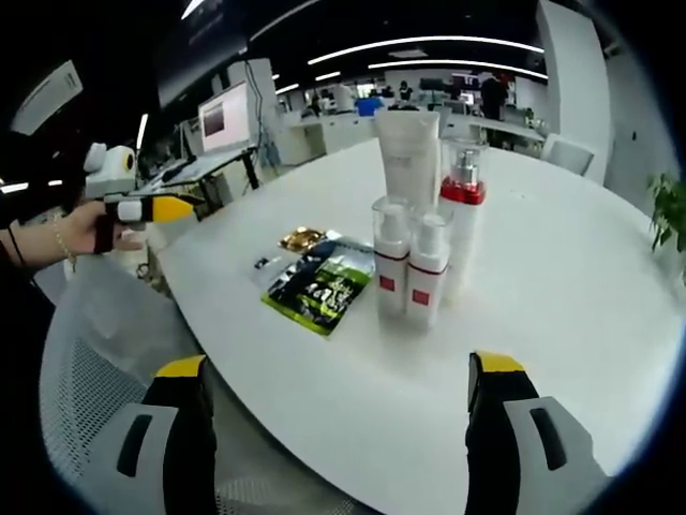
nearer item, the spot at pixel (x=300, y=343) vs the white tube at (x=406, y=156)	the white tube at (x=406, y=156)
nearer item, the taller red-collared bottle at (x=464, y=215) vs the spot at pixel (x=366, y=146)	the taller red-collared bottle at (x=464, y=215)
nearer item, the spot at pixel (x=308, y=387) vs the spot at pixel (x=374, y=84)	the spot at pixel (x=308, y=387)
